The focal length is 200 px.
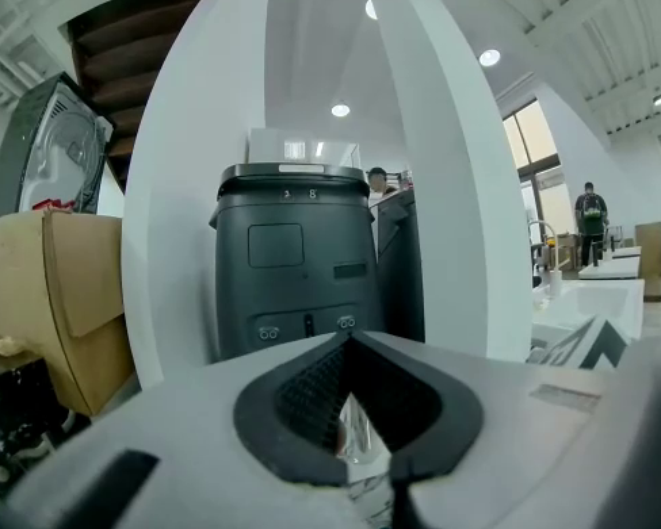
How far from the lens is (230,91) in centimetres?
92.1

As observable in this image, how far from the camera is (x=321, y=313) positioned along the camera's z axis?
0.612 meters

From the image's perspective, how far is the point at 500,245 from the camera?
0.375m

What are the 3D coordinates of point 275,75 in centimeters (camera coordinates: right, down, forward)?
(-142.3, -450.3, 362.2)

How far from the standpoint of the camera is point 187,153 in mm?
587

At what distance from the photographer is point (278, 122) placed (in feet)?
16.883

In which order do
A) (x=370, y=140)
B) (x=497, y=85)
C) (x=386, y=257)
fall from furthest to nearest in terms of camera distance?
1. (x=370, y=140)
2. (x=497, y=85)
3. (x=386, y=257)

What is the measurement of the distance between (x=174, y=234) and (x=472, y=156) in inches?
33.56

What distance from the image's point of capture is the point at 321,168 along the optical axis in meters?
0.546

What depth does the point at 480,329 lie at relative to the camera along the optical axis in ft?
1.292

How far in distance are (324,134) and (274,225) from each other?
658.5 centimetres

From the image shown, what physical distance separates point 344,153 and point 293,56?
320.5cm

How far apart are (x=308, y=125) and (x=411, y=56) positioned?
613.4cm

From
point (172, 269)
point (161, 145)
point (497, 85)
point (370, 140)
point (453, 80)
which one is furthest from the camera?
point (370, 140)

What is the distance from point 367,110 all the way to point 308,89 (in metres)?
1.821

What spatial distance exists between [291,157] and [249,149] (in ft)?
1.206

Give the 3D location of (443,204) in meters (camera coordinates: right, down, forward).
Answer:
(0.297, -0.151, 0.474)

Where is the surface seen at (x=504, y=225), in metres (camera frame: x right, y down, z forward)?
(0.405, -0.080, 0.378)

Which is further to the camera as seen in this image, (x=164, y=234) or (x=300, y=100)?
(x=300, y=100)

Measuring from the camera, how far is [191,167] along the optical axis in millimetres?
635

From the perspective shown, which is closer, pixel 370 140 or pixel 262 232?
pixel 262 232

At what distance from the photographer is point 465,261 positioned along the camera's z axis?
1.400ft

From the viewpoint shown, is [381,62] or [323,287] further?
[381,62]
